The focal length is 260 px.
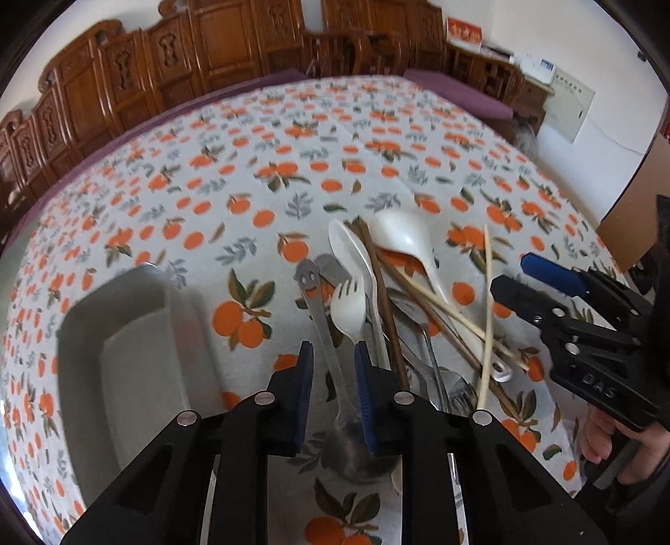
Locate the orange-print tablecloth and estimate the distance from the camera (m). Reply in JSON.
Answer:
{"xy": [251, 147], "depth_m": 0.293}

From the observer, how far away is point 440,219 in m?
0.226

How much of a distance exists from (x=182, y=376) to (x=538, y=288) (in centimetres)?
28.4

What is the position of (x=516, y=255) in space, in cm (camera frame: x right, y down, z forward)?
(18.0, -2.9, 20.7)

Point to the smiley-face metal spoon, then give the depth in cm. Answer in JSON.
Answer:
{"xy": [318, 302], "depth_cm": 18.3}

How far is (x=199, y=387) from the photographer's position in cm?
11.8

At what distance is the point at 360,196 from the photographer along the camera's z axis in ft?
0.785

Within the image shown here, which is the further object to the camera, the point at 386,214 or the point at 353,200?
the point at 353,200

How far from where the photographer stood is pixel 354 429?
137mm

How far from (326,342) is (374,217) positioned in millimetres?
110

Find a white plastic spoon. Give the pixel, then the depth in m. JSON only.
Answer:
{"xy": [352, 247], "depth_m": 0.184}

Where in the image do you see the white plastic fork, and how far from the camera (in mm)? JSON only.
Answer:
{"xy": [348, 306], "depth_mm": 164}

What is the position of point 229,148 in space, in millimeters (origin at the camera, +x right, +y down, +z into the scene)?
(-144, -187, 296)

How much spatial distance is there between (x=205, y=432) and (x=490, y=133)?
1.797 feet

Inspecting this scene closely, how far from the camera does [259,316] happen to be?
17.7 cm

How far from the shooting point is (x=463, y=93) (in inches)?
28.91

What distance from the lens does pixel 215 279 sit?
192mm

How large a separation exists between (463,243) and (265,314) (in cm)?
18.0

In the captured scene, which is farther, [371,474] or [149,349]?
[149,349]

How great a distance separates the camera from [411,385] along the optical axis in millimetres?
153

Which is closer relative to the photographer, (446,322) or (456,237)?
(446,322)
